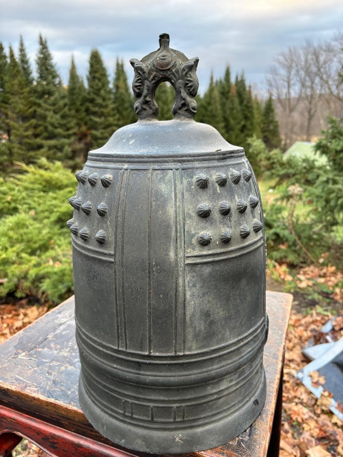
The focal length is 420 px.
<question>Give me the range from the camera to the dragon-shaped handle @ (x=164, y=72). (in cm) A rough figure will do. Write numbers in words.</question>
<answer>Fifty-two centimetres</answer>
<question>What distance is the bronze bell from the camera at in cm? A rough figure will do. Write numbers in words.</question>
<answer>Forty-seven centimetres</answer>
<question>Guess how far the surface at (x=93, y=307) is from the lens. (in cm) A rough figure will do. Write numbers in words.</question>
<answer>Fifty-two centimetres</answer>
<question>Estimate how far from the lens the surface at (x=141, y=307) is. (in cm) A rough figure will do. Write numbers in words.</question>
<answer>Forty-eight centimetres</answer>
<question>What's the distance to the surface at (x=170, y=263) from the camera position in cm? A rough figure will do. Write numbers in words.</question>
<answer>Forty-seven centimetres</answer>
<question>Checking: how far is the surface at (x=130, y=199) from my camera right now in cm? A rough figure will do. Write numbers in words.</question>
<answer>Forty-eight centimetres</answer>
